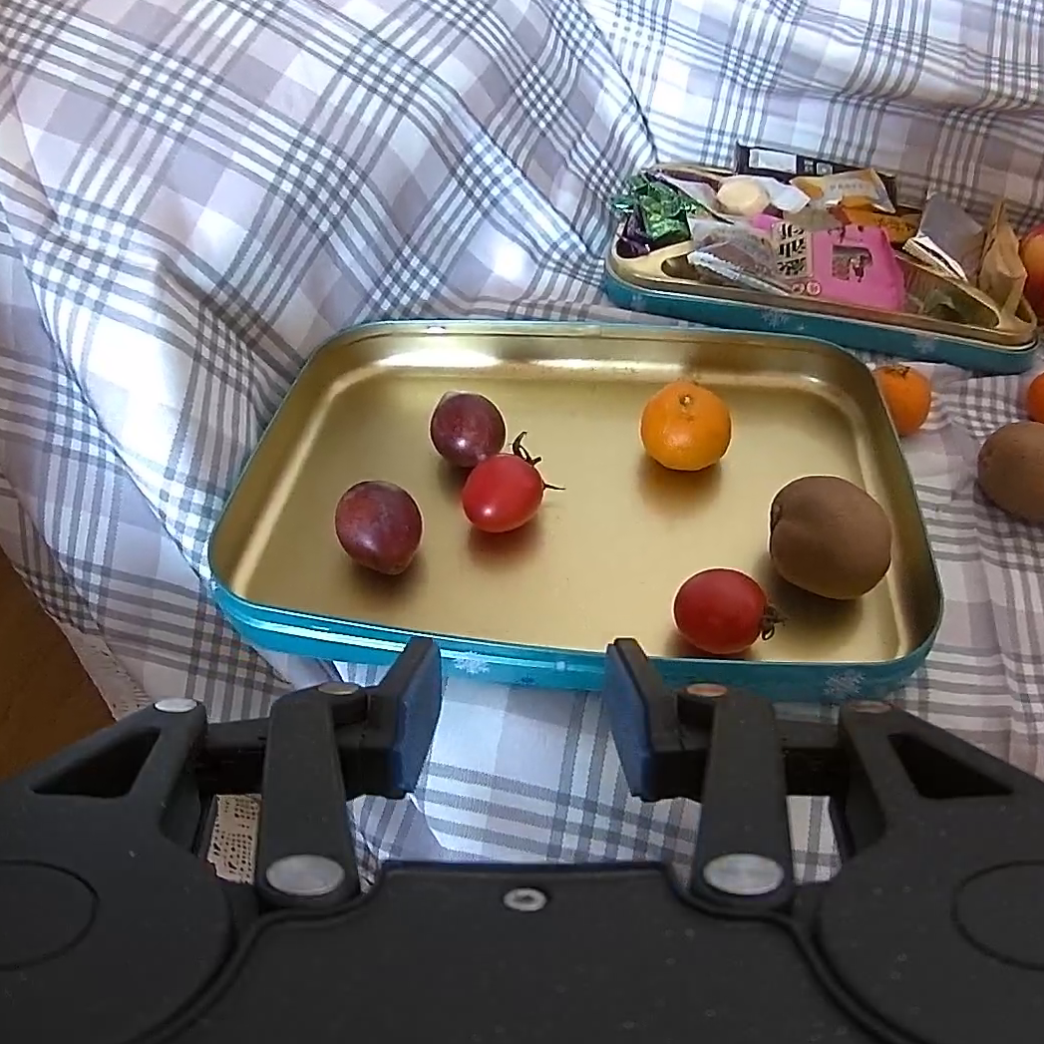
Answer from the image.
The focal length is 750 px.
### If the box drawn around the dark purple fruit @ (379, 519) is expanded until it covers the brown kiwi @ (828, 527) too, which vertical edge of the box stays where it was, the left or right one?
left

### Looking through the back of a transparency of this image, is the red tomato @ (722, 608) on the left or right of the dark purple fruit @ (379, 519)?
left

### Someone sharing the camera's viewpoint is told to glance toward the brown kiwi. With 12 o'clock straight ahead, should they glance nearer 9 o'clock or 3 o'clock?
3 o'clock

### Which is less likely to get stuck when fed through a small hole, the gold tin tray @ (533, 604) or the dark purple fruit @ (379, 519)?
the dark purple fruit

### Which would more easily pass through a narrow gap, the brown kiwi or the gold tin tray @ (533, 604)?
the brown kiwi

